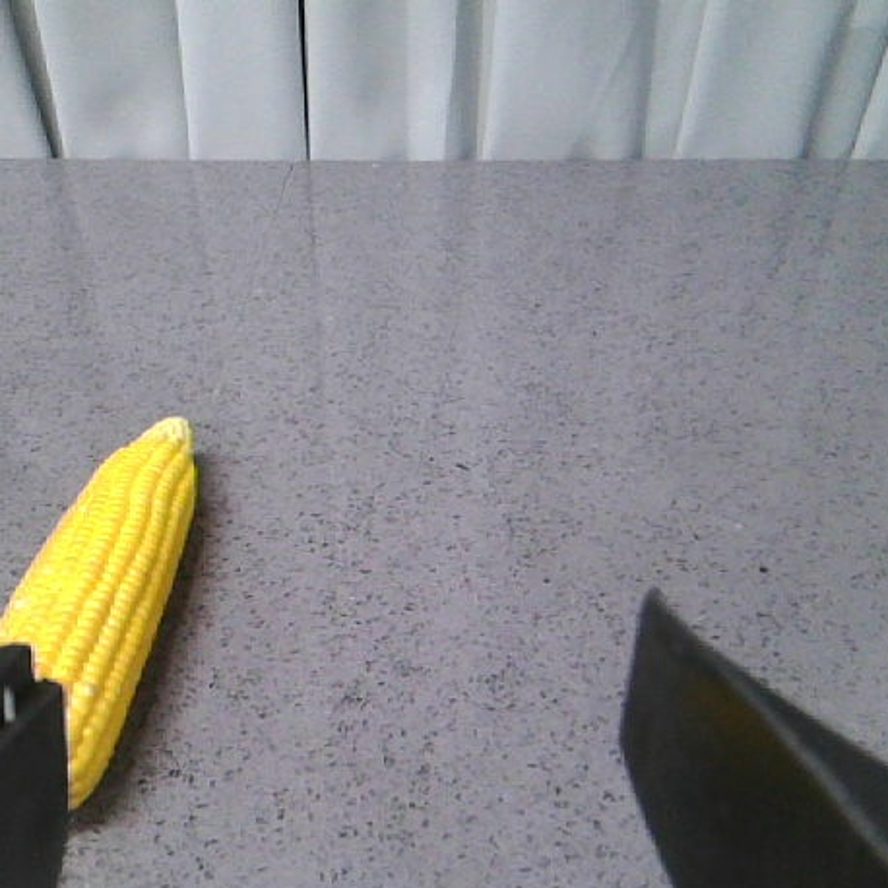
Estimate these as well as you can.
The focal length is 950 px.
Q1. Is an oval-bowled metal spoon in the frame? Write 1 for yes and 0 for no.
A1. 0

Q2. Locate the corn with one point. (Use "n/a" if it's out of view.)
A2. (105, 594)

